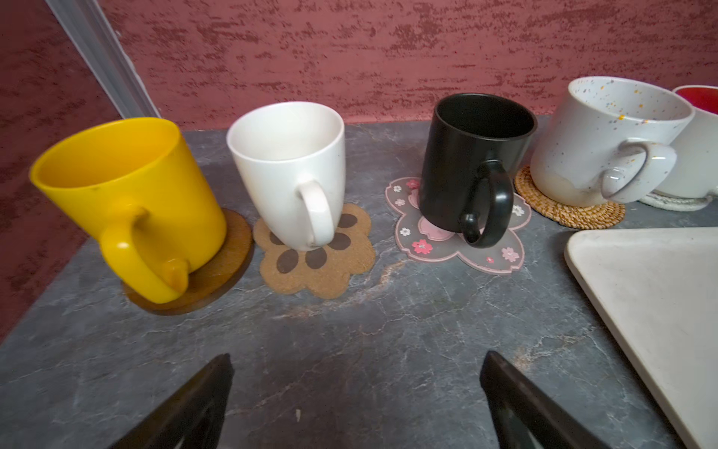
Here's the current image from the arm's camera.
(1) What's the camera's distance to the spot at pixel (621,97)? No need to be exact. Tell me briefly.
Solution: It's about 25cm away.
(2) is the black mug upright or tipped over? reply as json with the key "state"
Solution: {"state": "upright"}
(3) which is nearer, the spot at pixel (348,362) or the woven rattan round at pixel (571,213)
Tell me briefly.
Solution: The spot at pixel (348,362) is nearer the lens.
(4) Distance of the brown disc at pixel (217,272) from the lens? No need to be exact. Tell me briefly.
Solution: Around 22cm.
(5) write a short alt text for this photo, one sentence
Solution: a row of mugs on coasters sits on a dark grey stone-look surface in front of a rough red wall.
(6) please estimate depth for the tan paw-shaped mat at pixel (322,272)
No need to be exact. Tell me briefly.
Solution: 22cm or so.
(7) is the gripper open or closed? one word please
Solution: open
